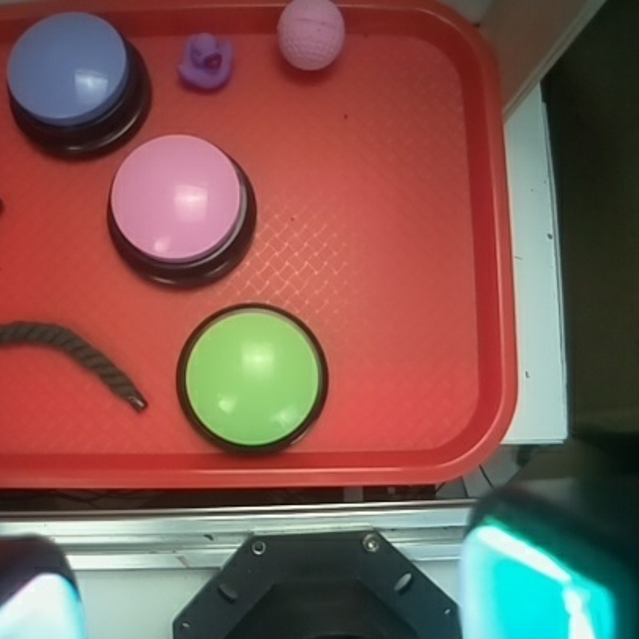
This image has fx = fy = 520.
**Question:** Grasp planning: width of the green button?
A. 8 centimetres
B. 4 centimetres
**Answer:** A. 8 centimetres

**Question:** Estimate depth: the green button.
A. 27 centimetres
B. 17 centimetres
**Answer:** A. 27 centimetres

